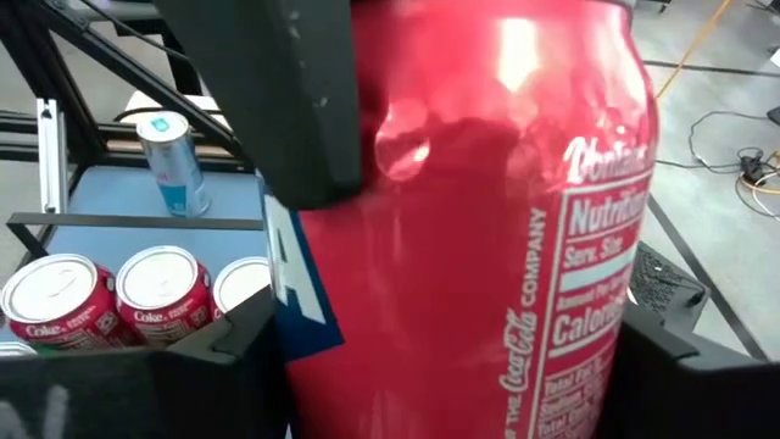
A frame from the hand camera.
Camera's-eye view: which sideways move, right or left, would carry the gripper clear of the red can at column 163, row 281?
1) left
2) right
2) right
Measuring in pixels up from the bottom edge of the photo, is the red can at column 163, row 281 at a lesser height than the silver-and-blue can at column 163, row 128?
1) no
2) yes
2) yes
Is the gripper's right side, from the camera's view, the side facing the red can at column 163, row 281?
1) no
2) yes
1) no
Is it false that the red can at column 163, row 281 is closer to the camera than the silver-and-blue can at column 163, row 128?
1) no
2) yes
1) no
